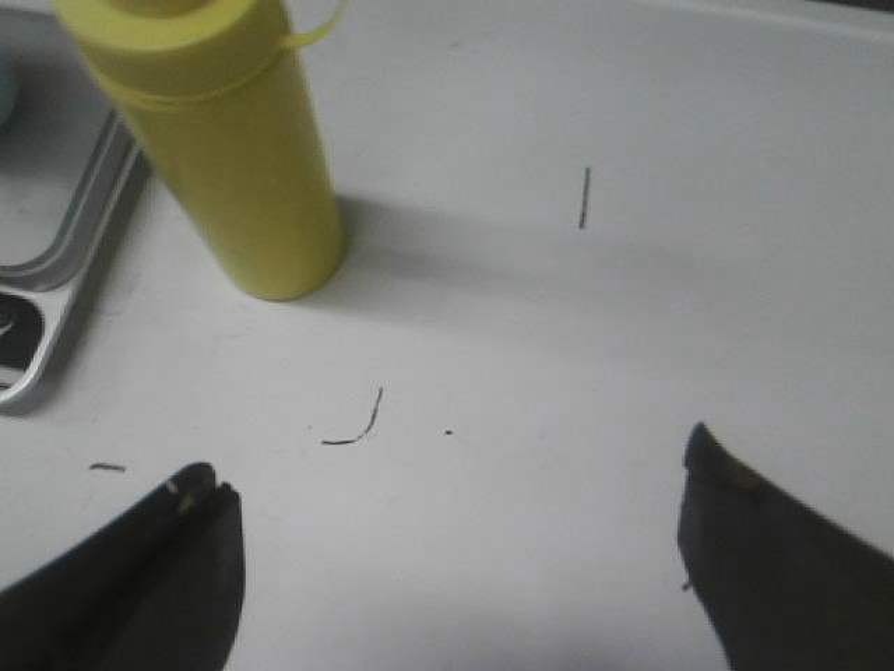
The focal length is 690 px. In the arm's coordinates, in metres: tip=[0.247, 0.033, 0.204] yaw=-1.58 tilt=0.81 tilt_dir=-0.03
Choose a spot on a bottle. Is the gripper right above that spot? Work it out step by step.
Bottle: at (224, 141)
Where the gripper would land: (454, 594)
Error right in the picture ≈ -0.071 m
Error up in the picture ≈ 0.125 m
Picture right, in the arm's axes = (cos(yaw), sin(yaw)) = (cos(-1.58), sin(-1.58)) = (-0.009, -1.000)
Picture up, in the arm's axes = (-sin(yaw), cos(yaw)) = (1.000, -0.009)
Move = error right · picture right + error up · picture up = -0.071 · (-0.009, -1.000) + 0.125 · (1.000, -0.009) = (0.126, 0.070) m
Goal = tip + move = (0.247, 0.033) + (0.126, 0.070) = (0.373, 0.103) m
Distance to move = √(0.126² + 0.070²) = 0.144 m
Lined up (within 0.02 m)? 0.144 ≥ 0.02, so no
